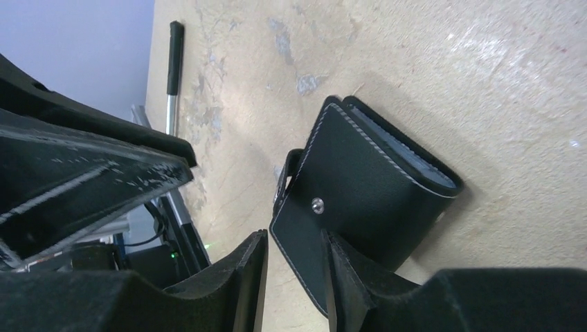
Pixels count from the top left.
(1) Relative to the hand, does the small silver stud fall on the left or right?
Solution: Right
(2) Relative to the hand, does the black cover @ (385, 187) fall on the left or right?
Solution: Right
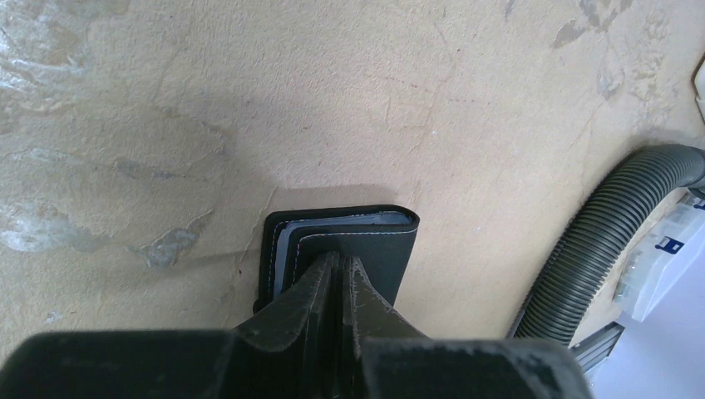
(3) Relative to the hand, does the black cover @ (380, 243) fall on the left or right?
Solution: Right
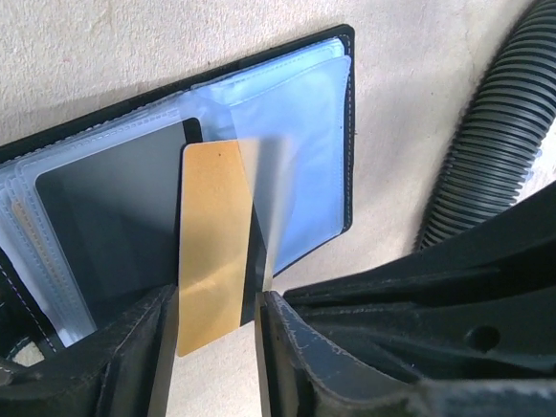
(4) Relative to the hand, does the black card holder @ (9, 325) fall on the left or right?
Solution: Left
